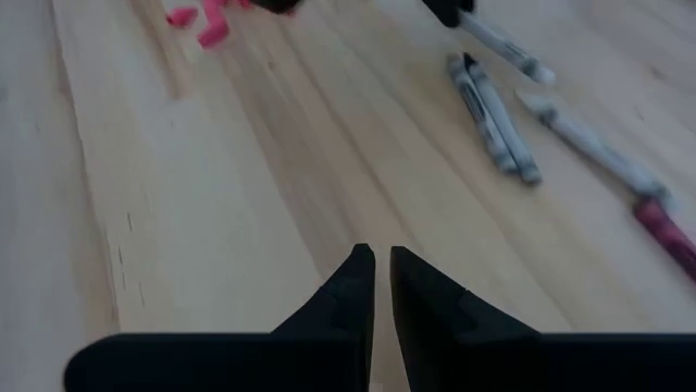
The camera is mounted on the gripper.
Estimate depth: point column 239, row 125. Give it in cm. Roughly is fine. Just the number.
23

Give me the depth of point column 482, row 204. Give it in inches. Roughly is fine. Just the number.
7

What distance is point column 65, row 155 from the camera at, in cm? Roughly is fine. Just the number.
25

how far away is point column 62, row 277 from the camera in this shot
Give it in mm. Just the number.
208

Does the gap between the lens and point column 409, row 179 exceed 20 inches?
no

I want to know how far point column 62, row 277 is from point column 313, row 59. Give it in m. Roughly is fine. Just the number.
0.20

